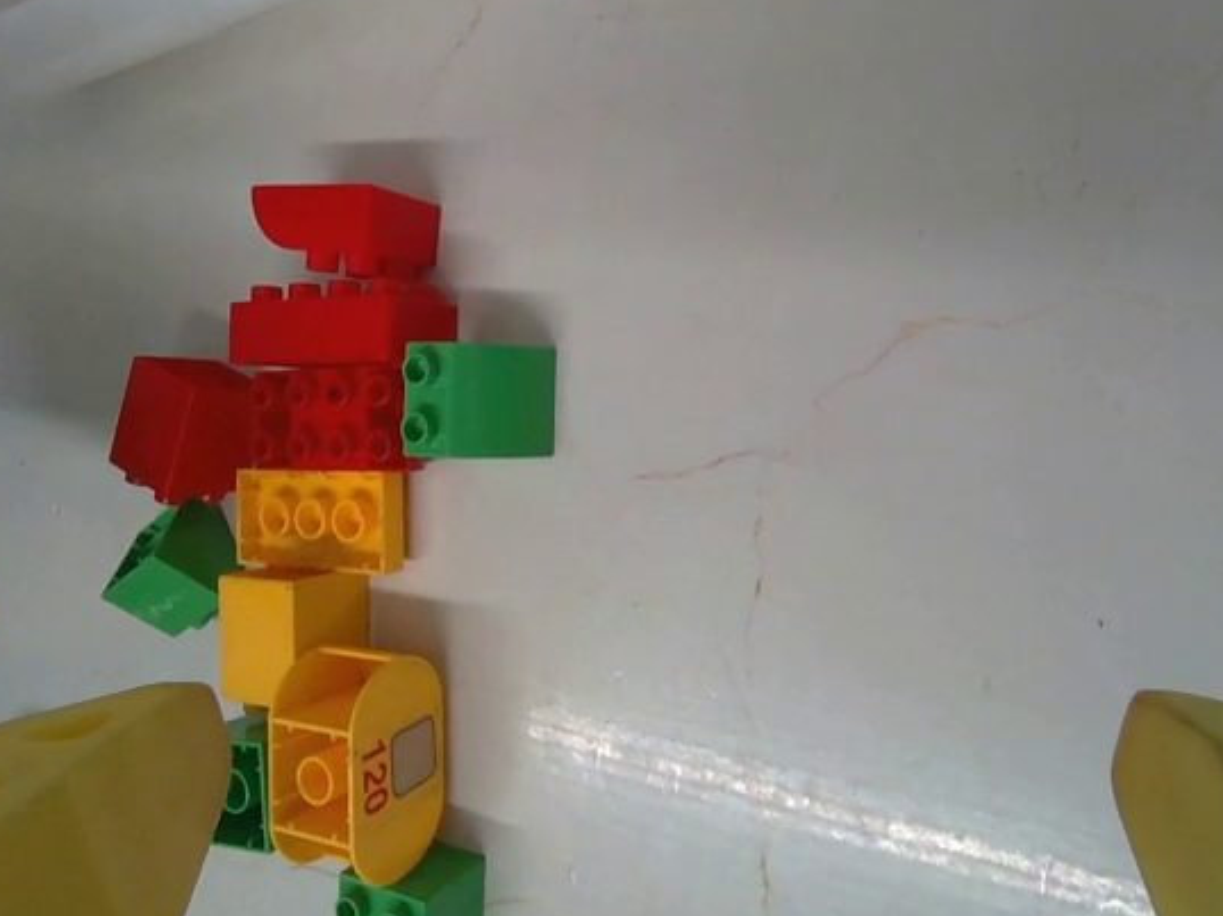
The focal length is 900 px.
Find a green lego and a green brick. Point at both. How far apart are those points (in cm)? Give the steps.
Green lego: at (167, 583), depth ~ 29.3 cm
Green brick: at (478, 398), depth ~ 24.0 cm
Gap across the image ~ 12.9 cm
Depth gap = 29.3 - 24.0 = 5.3 cm
Straight-line distance = sqrt(gap across the image**2 + depth gap**2) = sqrt(12.9**2 + 5.3**2) = 13.9 cm
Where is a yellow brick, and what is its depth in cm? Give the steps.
Position in the image: (278, 614)
Edge pixels: (222, 638), (367, 634)
Span in pixels = sqrt((367 - 222)**2 + (638 - 634)**2) = 145 px
Physical span ~ 4.3 cm
Depth = focal length * physical span / span in pixels = 900 * 4.3 / 145 = 26.7 cm
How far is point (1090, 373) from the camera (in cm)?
19.9
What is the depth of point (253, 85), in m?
0.312
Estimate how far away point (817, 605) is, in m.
0.226
